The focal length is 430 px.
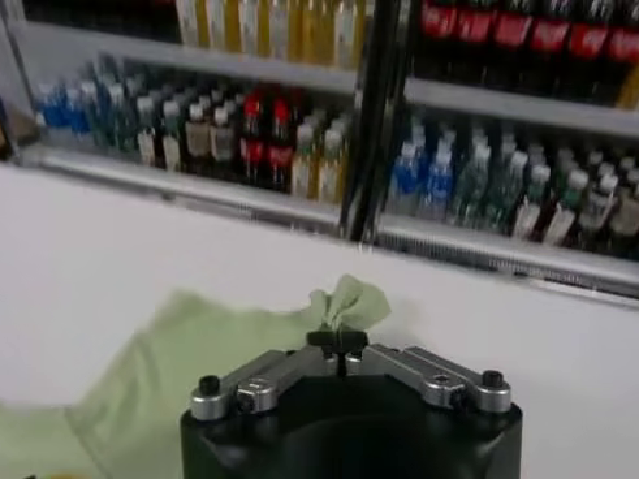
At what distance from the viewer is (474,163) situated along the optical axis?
0.972 meters

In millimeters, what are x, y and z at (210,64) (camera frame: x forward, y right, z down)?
(979, -247, -394)

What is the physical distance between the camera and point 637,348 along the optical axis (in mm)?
257

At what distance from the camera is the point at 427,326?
261mm

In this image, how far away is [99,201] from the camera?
1.123ft

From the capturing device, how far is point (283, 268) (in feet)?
0.965

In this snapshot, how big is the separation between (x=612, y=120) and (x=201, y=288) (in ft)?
2.925

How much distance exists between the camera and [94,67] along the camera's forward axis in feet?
4.289

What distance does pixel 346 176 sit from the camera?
3.288ft

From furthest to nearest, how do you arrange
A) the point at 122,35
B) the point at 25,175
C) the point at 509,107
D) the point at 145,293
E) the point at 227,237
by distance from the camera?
1. the point at 122,35
2. the point at 509,107
3. the point at 25,175
4. the point at 227,237
5. the point at 145,293

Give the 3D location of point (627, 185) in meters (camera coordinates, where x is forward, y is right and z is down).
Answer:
(0.939, 0.683, -0.119)

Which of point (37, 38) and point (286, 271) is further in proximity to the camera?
point (37, 38)

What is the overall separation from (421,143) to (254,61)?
42.7 cm

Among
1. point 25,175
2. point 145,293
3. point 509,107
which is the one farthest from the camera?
point 509,107

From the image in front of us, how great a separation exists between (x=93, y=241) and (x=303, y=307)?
158 mm

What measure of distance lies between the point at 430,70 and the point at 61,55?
103.0cm

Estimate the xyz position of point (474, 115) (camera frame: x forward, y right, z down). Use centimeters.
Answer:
(111.6, 40.2, -32.2)

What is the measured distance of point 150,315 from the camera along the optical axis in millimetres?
254

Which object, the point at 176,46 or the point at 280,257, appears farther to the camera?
the point at 176,46

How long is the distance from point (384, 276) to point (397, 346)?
0.053m

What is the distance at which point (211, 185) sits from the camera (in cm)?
113.6

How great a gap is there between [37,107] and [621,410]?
1.427 meters

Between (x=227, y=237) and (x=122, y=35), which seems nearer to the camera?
(x=227, y=237)
